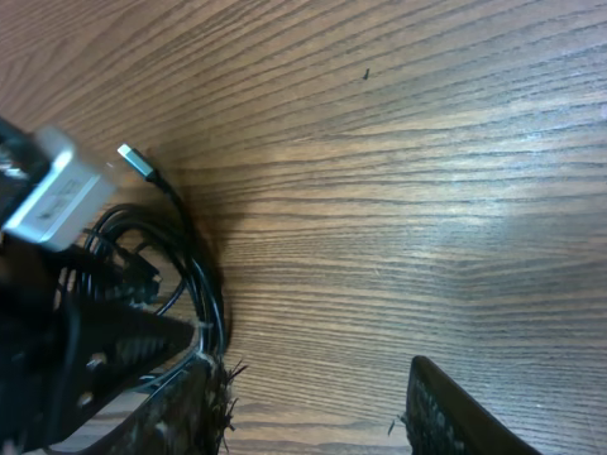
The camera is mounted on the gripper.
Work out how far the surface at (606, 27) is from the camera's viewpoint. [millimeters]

Estimated at 165mm.

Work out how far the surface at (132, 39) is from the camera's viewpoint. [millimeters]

Estimated at 307mm.

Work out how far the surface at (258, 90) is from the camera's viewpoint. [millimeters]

Estimated at 254mm.

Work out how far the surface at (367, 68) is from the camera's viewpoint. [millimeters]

Estimated at 218mm.

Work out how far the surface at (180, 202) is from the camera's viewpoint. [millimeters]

Estimated at 289mm.

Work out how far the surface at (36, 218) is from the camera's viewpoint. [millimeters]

Estimated at 161mm.

